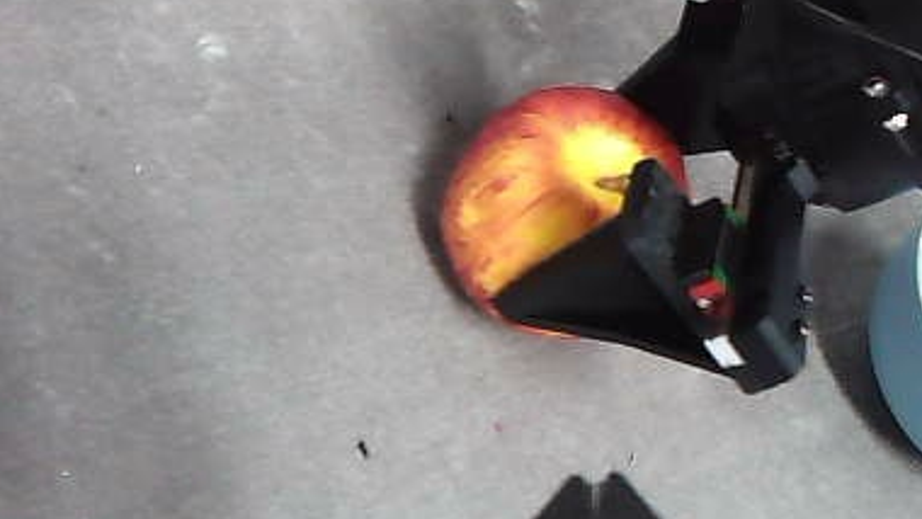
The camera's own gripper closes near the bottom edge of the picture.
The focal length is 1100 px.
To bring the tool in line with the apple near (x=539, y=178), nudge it left.
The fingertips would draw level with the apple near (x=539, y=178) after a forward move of 18.7 cm.
